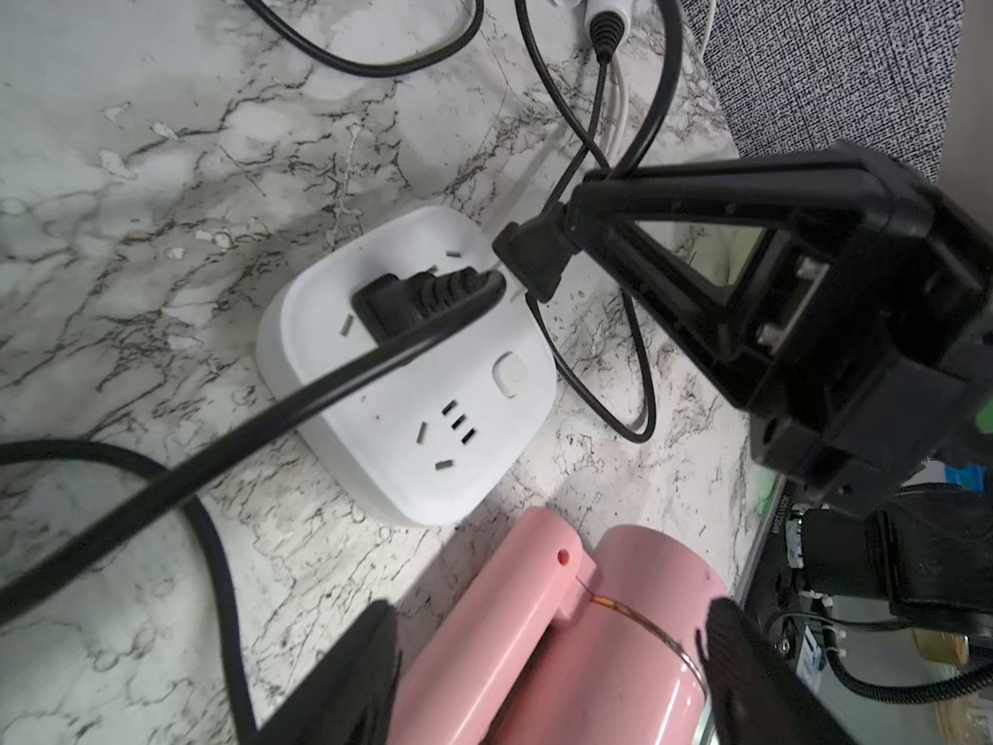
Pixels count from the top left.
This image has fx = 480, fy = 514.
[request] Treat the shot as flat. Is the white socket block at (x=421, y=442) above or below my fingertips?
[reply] Above.
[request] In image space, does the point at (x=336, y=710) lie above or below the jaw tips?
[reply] Below.
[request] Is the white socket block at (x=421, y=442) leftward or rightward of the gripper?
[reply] Left.
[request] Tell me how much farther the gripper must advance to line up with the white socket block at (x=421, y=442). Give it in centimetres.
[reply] Around 6.9 cm.
